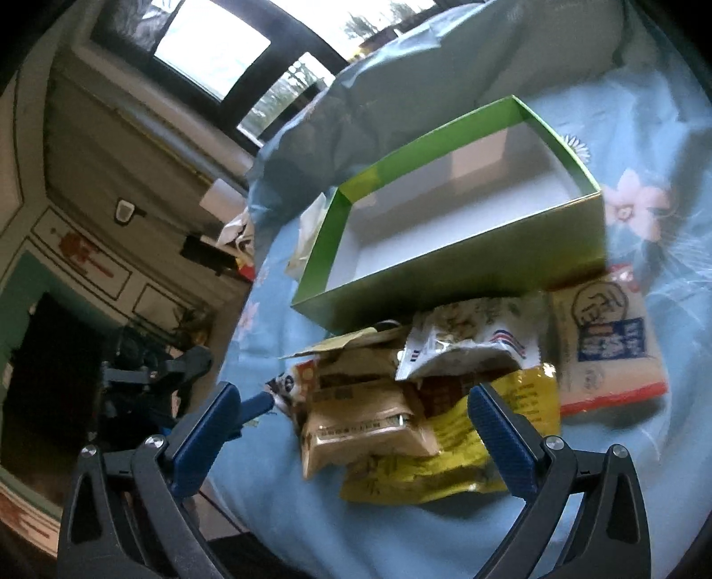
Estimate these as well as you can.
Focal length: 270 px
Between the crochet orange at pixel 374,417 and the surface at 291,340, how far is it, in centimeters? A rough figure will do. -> This photo doesn't show any crochet orange.
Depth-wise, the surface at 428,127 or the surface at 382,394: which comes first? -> the surface at 382,394
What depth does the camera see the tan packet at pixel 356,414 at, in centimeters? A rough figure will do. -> approx. 16 centimetres
